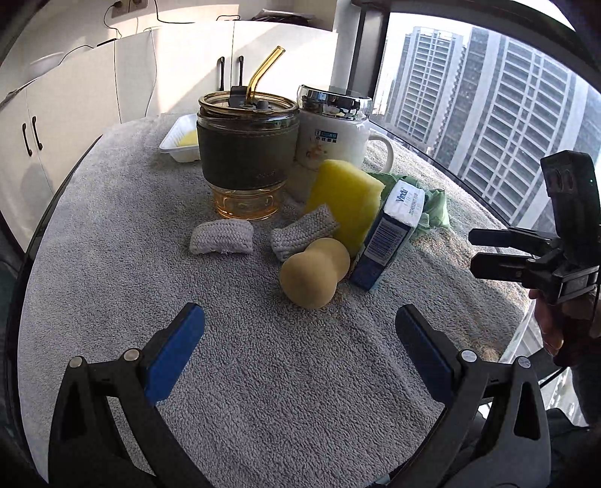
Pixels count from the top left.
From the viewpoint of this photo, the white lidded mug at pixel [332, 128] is 18.9cm away.
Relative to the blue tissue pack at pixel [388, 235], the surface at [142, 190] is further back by 10.5cm.
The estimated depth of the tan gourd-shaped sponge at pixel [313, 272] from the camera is 14.3cm.
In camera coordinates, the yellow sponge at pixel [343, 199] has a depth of 17.4cm.
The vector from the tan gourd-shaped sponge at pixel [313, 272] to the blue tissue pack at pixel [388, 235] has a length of 5.2cm.
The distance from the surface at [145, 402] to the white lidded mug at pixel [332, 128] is 21.9cm.
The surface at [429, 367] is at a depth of 6.8cm.
